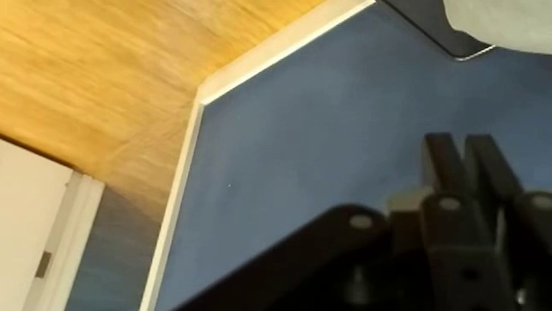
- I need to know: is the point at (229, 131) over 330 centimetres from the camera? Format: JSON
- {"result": false}
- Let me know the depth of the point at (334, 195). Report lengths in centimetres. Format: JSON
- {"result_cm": 109.8}
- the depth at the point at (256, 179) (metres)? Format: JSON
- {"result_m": 1.329}
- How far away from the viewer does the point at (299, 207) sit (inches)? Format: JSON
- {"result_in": 46.0}
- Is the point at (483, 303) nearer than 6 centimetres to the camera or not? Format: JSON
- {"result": false}
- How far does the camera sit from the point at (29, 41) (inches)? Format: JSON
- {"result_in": 66.5}
